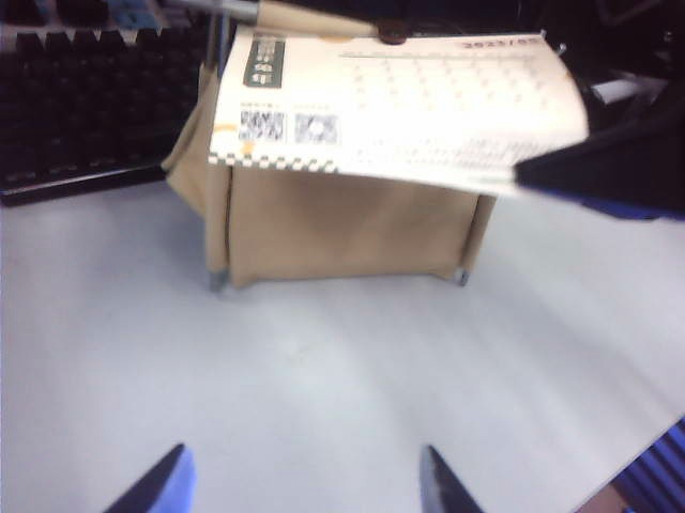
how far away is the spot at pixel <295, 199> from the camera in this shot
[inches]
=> 10.6 inches.
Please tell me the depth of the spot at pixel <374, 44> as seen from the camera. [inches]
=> 9.3 inches.
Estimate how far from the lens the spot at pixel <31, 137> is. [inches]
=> 12.0 inches.
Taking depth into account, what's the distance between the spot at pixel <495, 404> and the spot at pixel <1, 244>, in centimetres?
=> 31.4 centimetres.
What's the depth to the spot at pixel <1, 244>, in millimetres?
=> 286 millimetres.
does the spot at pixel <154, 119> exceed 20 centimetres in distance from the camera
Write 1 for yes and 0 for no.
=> 1
